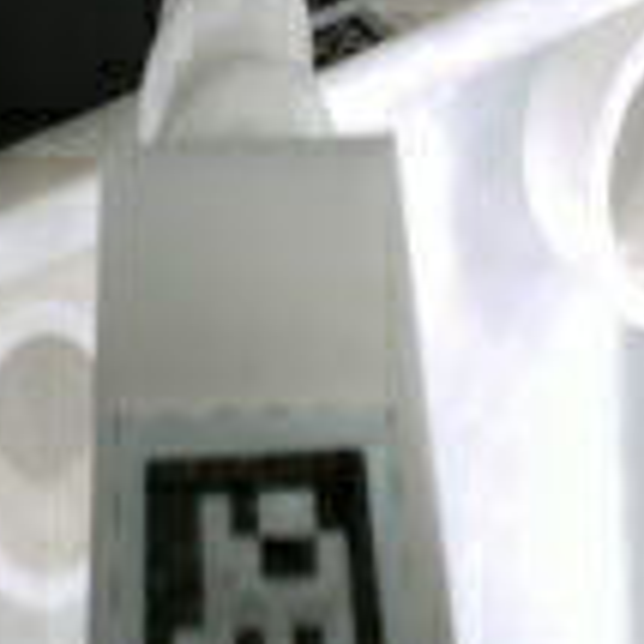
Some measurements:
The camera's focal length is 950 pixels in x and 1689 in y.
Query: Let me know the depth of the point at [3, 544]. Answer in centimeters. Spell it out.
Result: Sixteen centimetres.
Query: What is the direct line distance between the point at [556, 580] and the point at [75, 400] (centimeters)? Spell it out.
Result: Eleven centimetres.
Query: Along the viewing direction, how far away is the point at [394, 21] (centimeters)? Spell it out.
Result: Seventeen centimetres.
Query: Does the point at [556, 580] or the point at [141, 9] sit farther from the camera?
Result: The point at [556, 580].
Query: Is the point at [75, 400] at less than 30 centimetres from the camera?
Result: Yes.
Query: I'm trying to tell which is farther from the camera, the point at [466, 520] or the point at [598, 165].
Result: The point at [466, 520].
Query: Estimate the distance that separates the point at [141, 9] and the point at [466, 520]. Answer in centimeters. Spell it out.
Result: Nine centimetres.
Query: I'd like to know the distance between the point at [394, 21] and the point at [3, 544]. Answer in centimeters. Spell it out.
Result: Nine centimetres.
